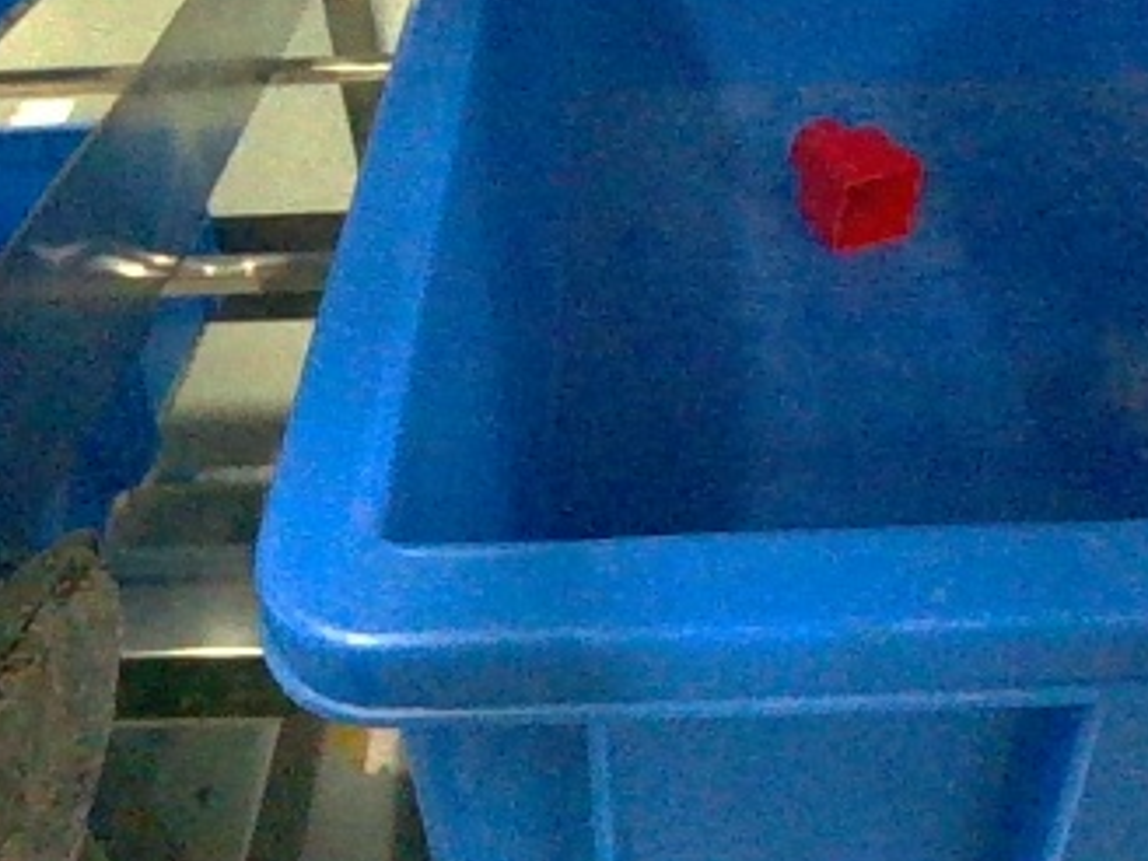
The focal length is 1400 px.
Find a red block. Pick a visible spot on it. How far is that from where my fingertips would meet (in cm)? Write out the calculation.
Where the fingertips would meet: pixel (697, 586), depth ≈ 10.1 cm
Red block: pixel (852, 187), depth ≈ 52.2 cm
Ahead = object depth - fingertip depth = 52.2 - 10.1 = 42.1 cm
Right of the fingertips ≈ 9.5 cm
Down from the fingertips ≈ -5.5 cm
Straight-line distance = √(ahead² + right² + down²) = √(42.1² + 9.5² + (-5.5)²) = 43.5 cm
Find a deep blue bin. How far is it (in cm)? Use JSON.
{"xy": [729, 596], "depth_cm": 16.5}
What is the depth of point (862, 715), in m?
0.19
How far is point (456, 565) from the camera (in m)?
0.17
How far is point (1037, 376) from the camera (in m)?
0.48
